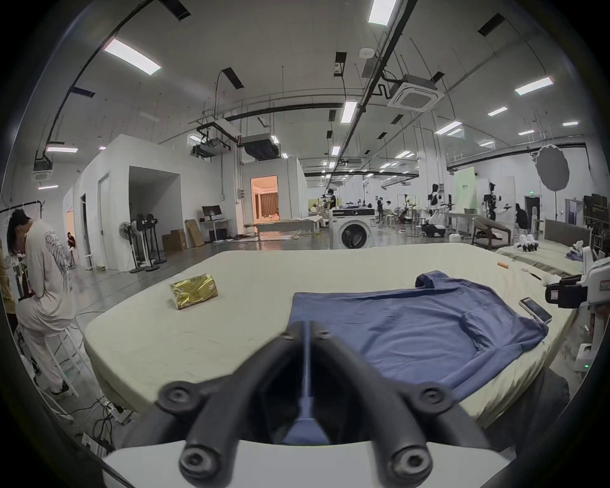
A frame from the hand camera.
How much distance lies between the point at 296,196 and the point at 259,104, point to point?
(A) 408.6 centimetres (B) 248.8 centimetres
A

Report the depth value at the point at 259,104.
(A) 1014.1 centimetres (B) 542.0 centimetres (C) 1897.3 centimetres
B

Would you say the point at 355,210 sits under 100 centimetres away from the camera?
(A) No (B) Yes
A

